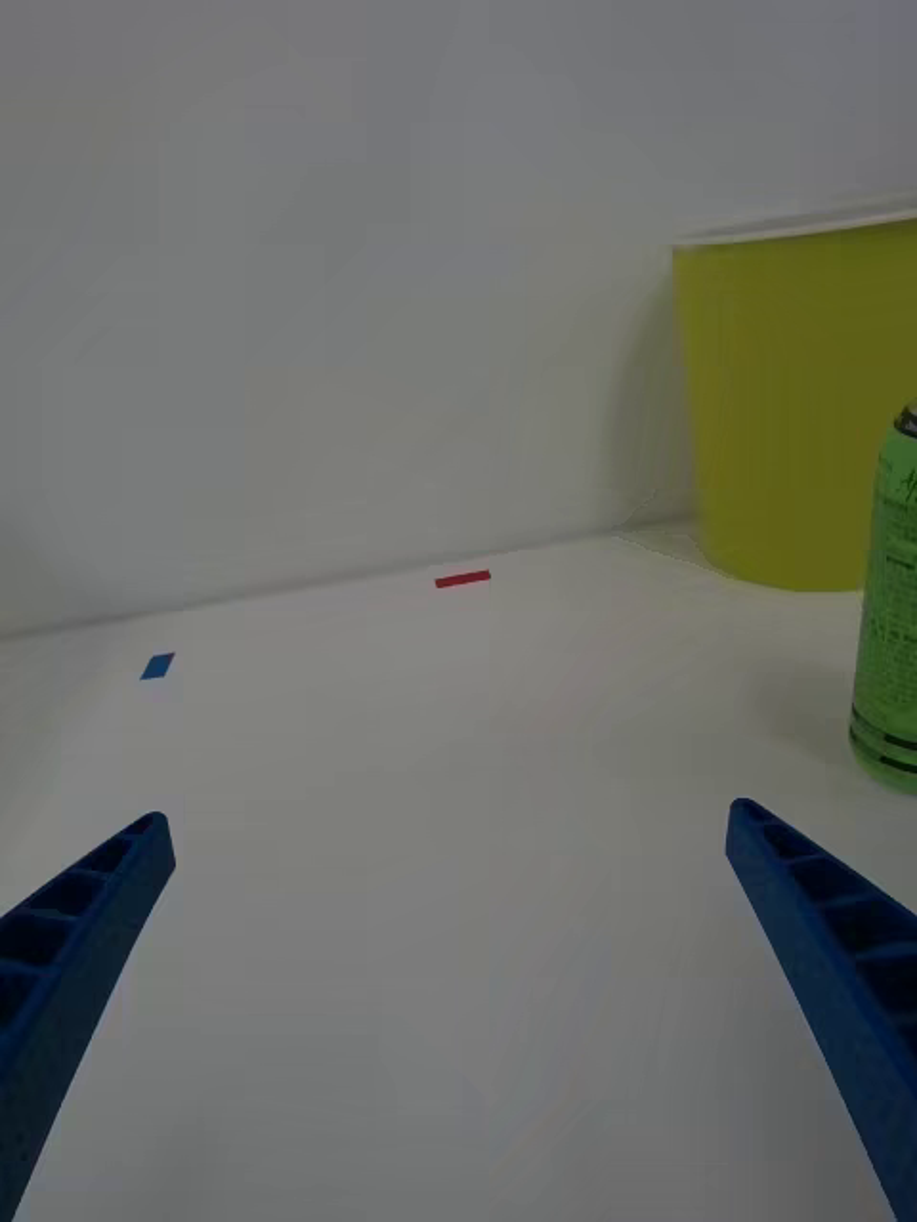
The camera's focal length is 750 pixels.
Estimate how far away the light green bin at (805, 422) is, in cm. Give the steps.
Real span ≈ 22.4 cm
Opposite edges: (795, 237), (795, 589)
Apparent span = 589 − 237 = 352 px
Depth = focal length × real span / apparent span = 750 × 22.4 / 352 = 47.7 cm
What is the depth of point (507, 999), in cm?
27.3
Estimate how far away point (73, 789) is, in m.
0.448
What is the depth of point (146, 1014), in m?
0.292
